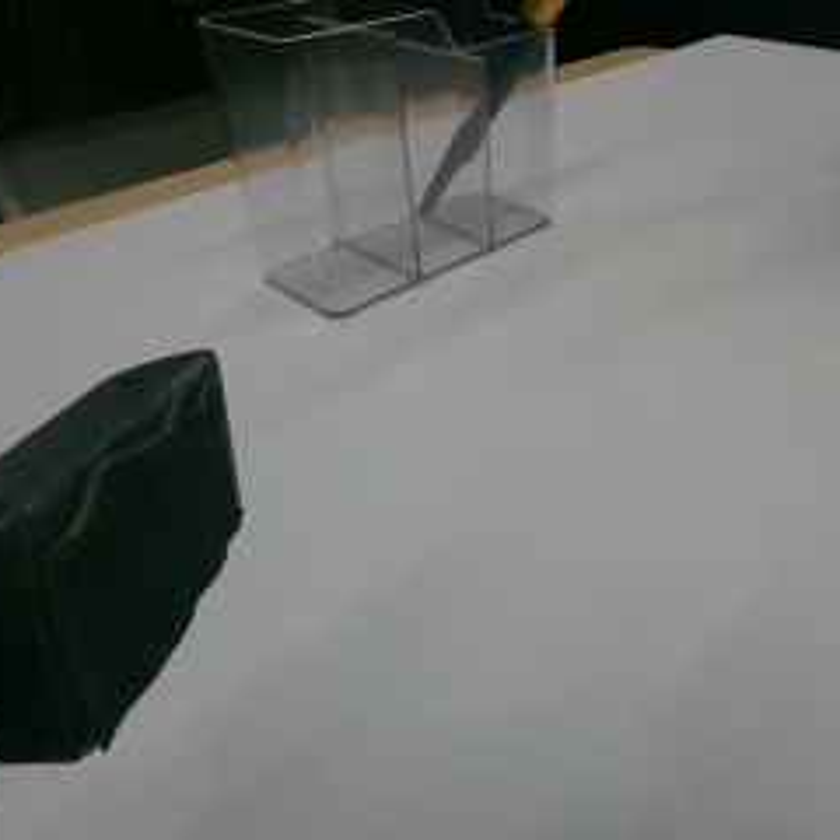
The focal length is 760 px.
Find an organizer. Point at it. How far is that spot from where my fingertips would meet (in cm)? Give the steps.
Where the fingertips would meet: pixel (555, 387), depth ≈ 10.8 cm
Organizer: pixel (383, 96), depth ≈ 26.9 cm
Ahead = object depth − fingertip depth = 26.9 − 10.8 = 16.1 cm
Right of the fingertips ≈ -5.4 cm
Down from the fingertips ≈ -11.1 cm
Distance = √(ahead² + right² + down²) = √(16.1² + (-5.4)² + (-11.1)²) = 20.3 cm
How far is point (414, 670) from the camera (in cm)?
17.1
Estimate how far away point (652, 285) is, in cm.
31.6
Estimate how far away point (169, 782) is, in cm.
15.1
